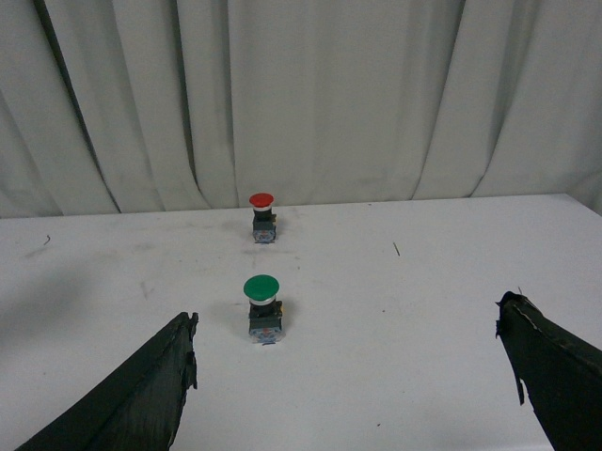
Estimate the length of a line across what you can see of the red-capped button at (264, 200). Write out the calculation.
Real size ≈ 3.7 cm
Edges: (249, 200), (273, 200)
Apparent size = 273 - 249 = 24 px
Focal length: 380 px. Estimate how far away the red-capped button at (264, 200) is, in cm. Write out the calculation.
Distance from the camera = focal length × real size / apparent size = 380 × 3.7 / 24 = 58.6 cm
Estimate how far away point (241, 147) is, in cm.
63.5
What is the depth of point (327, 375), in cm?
39.2
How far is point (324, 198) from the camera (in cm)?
71.4
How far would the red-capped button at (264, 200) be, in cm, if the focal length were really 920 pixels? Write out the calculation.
Distance from the camera = focal length × real size / apparent size = 920 × 3.7 / 24 = 141.8 cm
